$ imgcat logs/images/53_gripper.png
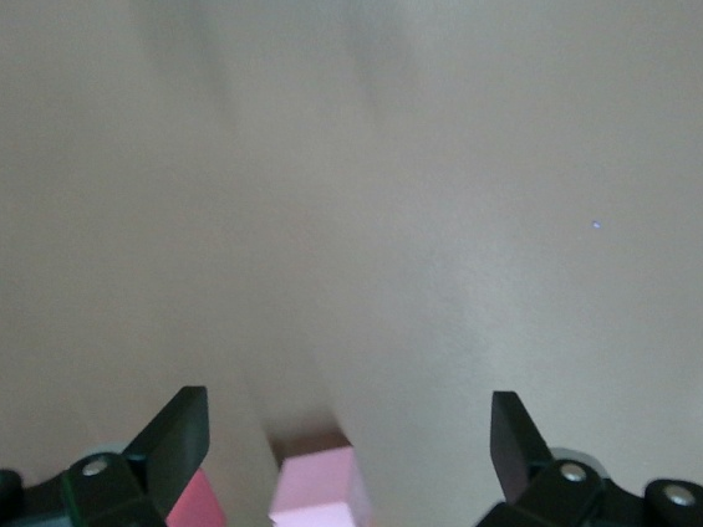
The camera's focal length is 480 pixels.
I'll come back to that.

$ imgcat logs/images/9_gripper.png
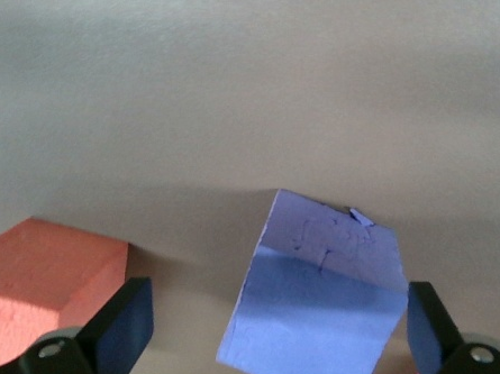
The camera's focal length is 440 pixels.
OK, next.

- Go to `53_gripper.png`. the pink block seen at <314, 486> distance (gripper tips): 10 inches
